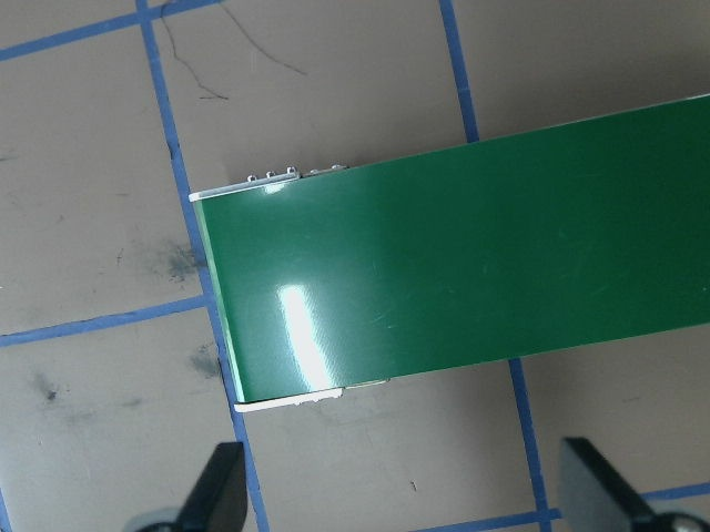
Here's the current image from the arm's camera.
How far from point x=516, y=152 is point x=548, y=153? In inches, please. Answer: 0.8 inches
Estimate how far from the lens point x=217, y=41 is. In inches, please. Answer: 16.6 inches
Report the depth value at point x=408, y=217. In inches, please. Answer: 13.9 inches
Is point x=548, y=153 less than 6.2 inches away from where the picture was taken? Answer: Nope
